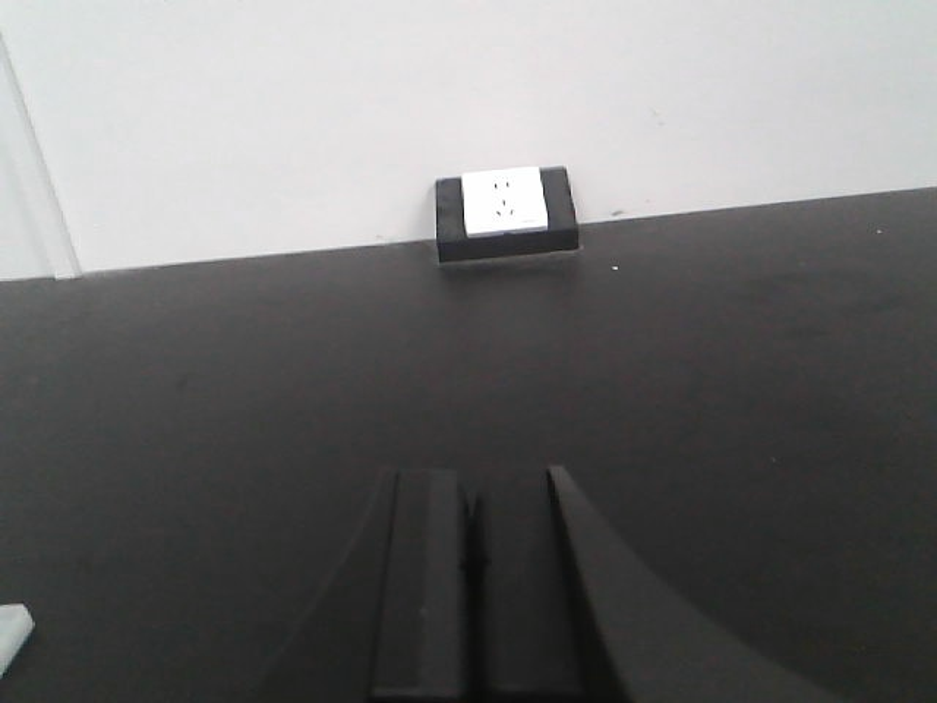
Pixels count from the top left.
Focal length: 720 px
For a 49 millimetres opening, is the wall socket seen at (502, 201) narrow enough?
No.
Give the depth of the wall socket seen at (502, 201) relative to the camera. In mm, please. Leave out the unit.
764
